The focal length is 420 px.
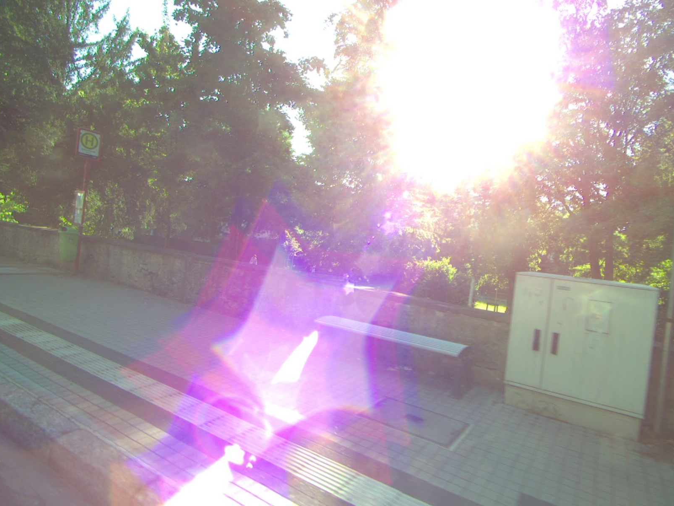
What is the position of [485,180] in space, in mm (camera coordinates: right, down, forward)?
(2748, -1288, 7626)

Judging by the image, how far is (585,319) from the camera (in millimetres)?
3647

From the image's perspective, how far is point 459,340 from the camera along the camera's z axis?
4682 mm

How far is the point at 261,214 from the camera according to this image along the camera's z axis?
11.1 meters

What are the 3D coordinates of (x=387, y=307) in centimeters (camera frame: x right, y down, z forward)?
(64, 67, 521)

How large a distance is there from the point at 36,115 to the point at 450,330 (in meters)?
13.3

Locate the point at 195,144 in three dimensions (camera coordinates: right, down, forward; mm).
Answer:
(-3202, -2349, 9642)

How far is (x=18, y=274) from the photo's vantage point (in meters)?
8.87

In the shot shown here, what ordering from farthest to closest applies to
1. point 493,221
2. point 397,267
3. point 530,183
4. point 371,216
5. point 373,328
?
1. point 371,216
2. point 397,267
3. point 530,183
4. point 493,221
5. point 373,328

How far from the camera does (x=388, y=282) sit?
9646 mm

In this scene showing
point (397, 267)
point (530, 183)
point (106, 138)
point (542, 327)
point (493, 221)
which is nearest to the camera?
point (542, 327)

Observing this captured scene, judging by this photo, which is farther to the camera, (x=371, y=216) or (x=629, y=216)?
(x=371, y=216)

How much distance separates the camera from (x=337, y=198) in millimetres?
19840

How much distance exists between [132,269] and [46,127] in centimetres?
779

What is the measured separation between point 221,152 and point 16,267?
5398mm

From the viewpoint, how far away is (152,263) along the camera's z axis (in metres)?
8.14

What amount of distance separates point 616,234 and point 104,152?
12.3 metres

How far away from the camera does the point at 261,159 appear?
9432mm

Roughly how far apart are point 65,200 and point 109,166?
186 centimetres

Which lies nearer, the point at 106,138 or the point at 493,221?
the point at 493,221

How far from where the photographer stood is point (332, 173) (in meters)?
18.4

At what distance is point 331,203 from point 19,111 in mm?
11704

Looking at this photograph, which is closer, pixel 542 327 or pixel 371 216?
pixel 542 327
